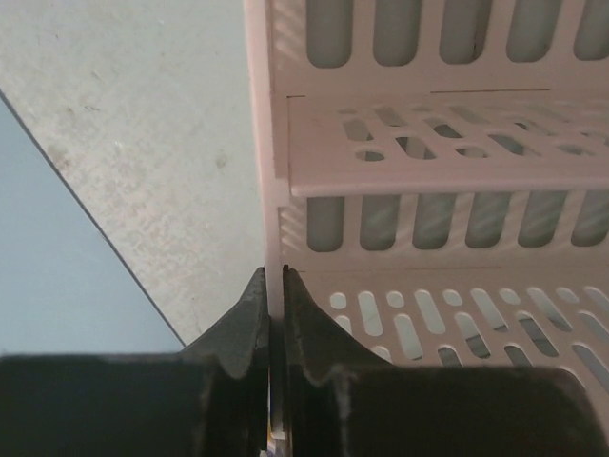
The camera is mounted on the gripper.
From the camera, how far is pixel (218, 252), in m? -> About 0.195m.
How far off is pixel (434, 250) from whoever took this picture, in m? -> 0.187m.
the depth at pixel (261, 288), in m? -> That's 0.117m.
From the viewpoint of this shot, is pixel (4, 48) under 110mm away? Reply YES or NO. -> NO
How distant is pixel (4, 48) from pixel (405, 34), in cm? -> About 14.9cm, straight-line.
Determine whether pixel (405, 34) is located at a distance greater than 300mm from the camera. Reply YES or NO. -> NO
